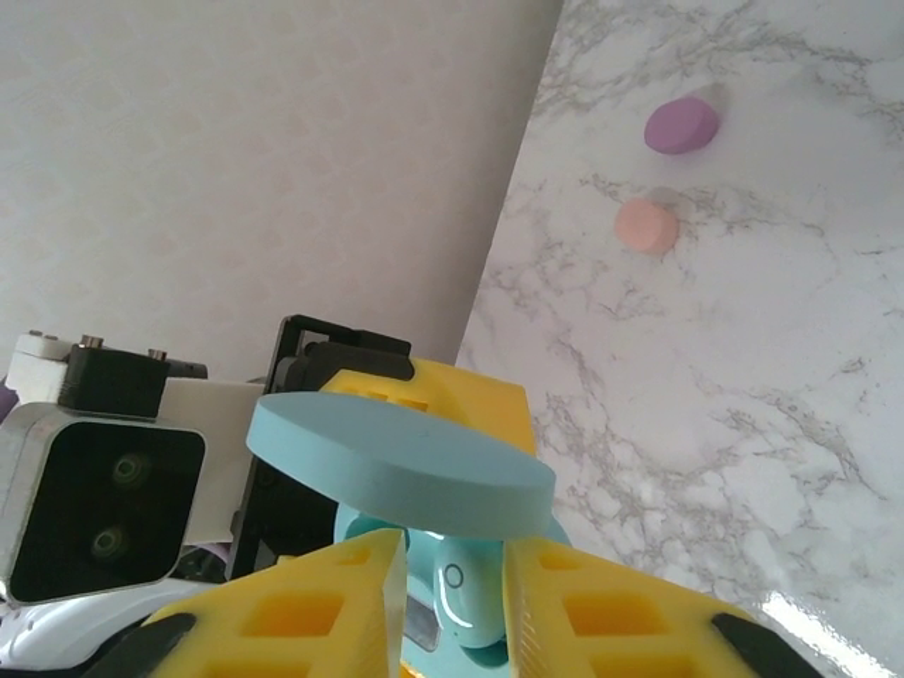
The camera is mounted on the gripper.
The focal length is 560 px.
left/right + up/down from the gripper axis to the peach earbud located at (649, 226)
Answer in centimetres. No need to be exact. 16 right and 4 down
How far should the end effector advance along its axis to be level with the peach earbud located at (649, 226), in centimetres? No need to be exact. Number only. 40
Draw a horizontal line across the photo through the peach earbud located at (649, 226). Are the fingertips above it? no
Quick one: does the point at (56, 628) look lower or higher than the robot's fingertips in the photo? lower
